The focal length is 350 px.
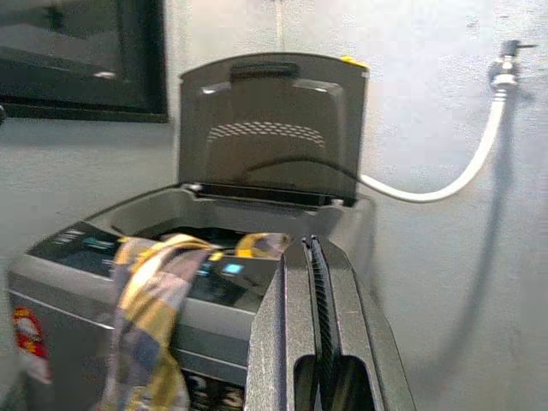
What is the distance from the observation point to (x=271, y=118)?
0.706m

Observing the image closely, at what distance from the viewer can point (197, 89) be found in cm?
76.8

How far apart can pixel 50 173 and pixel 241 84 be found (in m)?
0.426

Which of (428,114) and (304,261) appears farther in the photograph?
(428,114)

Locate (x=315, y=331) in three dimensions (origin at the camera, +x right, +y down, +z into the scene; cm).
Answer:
(0.9, 2.8, 7.3)

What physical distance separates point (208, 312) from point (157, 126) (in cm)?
75.8

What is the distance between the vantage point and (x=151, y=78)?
3.133 feet

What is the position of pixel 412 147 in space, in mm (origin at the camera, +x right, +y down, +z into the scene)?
(309, -118, 772)

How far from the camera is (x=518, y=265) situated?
711 millimetres

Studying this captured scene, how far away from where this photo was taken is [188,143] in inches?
31.23

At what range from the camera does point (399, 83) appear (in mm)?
776

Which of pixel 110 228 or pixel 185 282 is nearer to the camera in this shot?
pixel 185 282

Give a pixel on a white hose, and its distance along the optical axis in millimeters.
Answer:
[467, 176], 619 millimeters

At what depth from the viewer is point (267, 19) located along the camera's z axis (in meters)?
0.906

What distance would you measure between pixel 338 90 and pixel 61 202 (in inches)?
23.89

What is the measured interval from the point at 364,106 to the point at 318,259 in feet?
2.081

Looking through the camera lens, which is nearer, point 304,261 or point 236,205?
point 304,261

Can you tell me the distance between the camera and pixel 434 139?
75.2 cm
